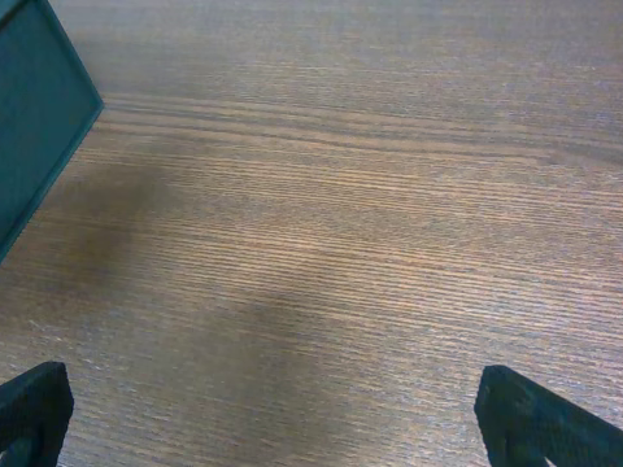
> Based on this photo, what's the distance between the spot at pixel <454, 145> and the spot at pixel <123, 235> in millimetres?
191
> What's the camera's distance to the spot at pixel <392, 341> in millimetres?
190
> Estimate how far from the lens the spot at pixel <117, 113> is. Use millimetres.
269
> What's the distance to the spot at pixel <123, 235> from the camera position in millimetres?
220
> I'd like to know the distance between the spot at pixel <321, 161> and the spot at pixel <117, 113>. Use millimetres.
142
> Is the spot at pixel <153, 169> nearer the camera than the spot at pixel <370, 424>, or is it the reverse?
spot at pixel <370, 424>
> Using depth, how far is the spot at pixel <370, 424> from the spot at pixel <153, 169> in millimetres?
179
